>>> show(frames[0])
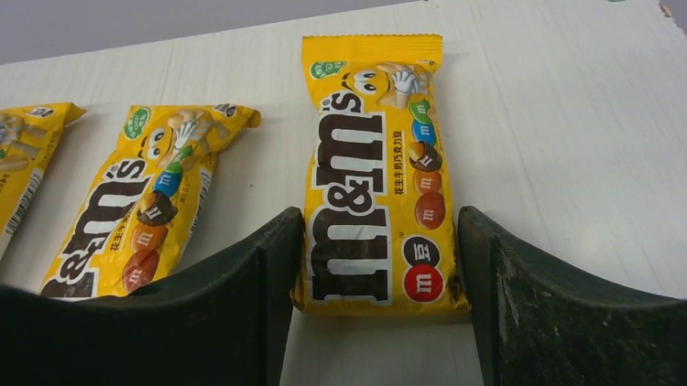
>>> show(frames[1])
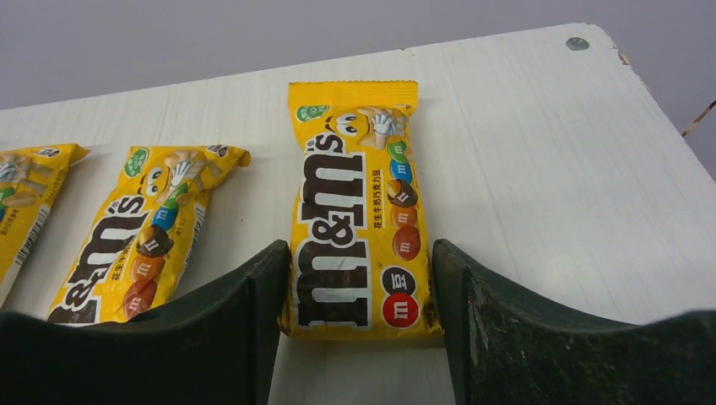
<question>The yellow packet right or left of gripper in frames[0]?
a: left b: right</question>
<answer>a</answer>
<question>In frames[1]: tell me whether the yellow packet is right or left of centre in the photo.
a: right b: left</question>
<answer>b</answer>
